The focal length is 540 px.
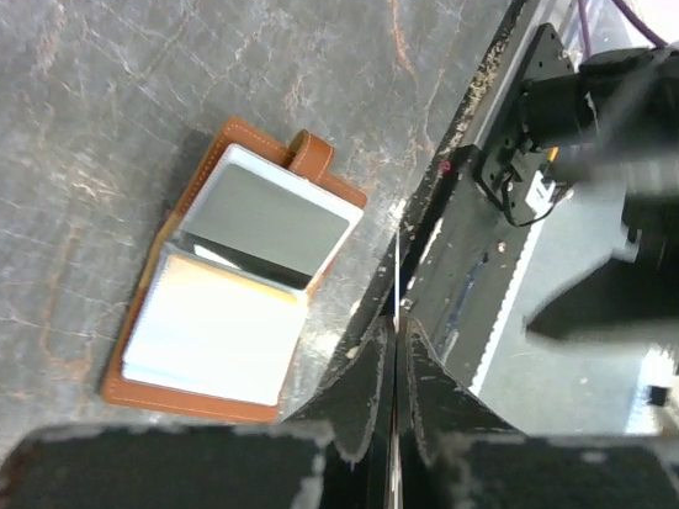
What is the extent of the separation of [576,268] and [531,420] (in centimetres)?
17.6

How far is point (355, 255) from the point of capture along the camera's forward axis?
374 mm

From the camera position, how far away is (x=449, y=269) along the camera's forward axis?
43.6 centimetres

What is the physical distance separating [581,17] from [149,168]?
1.652 feet

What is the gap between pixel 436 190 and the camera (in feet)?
1.403

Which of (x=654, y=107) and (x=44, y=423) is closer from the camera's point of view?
(x=654, y=107)

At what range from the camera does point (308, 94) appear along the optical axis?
347 millimetres

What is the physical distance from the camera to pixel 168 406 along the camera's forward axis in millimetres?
288

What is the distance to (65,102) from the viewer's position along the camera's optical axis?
0.264m

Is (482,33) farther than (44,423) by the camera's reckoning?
Yes

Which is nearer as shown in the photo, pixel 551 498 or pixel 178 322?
pixel 551 498

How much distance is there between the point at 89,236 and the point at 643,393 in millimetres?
721

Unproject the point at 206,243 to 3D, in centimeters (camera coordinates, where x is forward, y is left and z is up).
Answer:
(29.3, 6.9, 0.6)

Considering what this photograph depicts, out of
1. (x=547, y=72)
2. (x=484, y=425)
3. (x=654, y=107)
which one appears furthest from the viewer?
(x=547, y=72)

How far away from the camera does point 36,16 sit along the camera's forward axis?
256 mm

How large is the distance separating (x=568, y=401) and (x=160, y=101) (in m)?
0.508

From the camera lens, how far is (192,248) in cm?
29.3

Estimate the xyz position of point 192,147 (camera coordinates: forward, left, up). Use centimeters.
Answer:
(30.1, 7.8, 5.8)

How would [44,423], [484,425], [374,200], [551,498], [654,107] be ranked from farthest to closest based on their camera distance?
[374,200] > [44,423] > [654,107] > [484,425] > [551,498]

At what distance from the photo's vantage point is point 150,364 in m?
0.279

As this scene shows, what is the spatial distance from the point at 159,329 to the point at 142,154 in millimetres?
89

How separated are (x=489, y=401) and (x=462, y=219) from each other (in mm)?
169

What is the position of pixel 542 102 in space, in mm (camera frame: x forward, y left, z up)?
(456, -180, 135)
